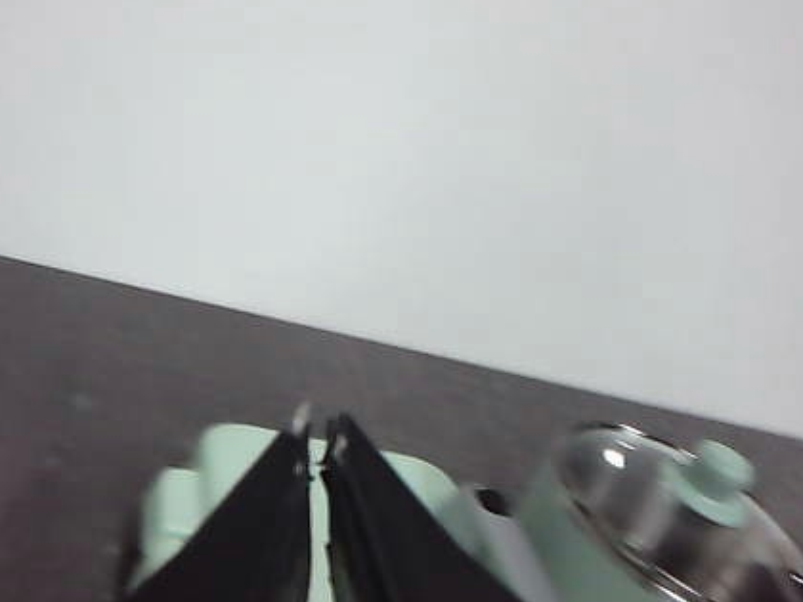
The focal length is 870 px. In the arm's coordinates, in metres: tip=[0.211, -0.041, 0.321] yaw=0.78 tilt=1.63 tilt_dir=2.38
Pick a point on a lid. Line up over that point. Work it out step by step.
Lid: pixel (673, 509)
Going straight down, the gripper lands: below the image
Error right in the image ≈ 0.246 m
Error up in the image ≈ 0.300 m
Image right, in the arm's axes = (cos(yaw), sin(yaw)) = (cos(0.78), sin(0.78)) = (0.711, 0.703)
Image up, in the arm's axes = (-sin(yaw), cos(yaw)) = (-0.703, 0.711)
Move = error right × image right + error up × image up = 0.246 × (0.711, 0.703) + 0.300 × (-0.703, 0.711) = (-0.036, 0.386) m
Goal = tip + move = (0.211, -0.041) + (-0.036, 0.386) = (0.175, 0.345) m
Distance to move = √((-0.036)² + 0.386²) = 0.388 m
Lined up before the move (within 0.02 m)? 0.388 ≥ 0.02, so no
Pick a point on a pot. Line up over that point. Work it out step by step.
Pot: pixel (685, 589)
Going straight down, the gripper lands: below the image
Error right in the image ≈ 0.232 m
Error up in the image ≈ 0.242 m
Image right, in the arm's axes = (cos(yaw), sin(yaw)) = (cos(0.78), sin(0.78)) = (0.711, 0.703)
Image up, in the arm's axes = (-sin(yaw), cos(yaw)) = (-0.703, 0.711)
Move = error right × image right + error up × image up = 0.232 × (0.711, 0.703) + 0.242 × (-0.703, 0.711) = (-0.005, 0.335) m
Goal = tip + move = (0.211, -0.041) + (-0.005, 0.335) = (0.206, 0.294) m
Distance to move = √((-0.005)² + 0.335²) = 0.335 m
Lined up before the move (within 0.02 m)? 0.335 ≥ 0.02, so no
